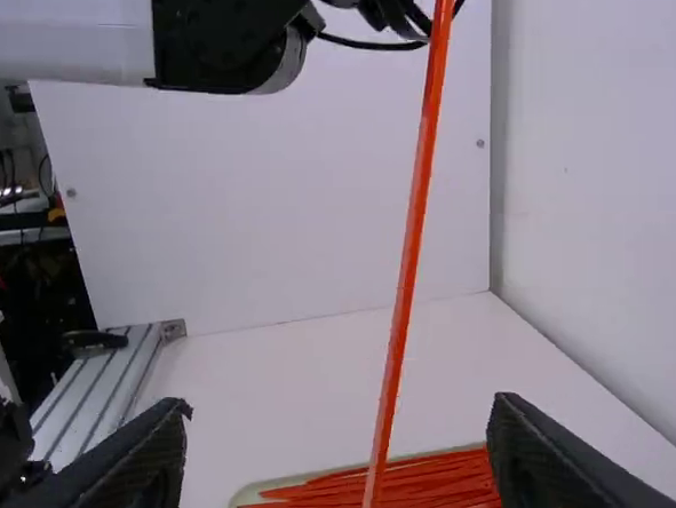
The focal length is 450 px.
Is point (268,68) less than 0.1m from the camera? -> No
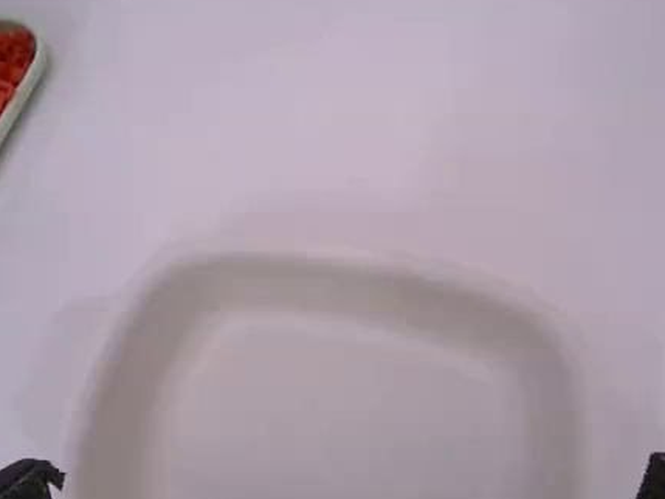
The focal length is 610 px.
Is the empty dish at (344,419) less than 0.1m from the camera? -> No
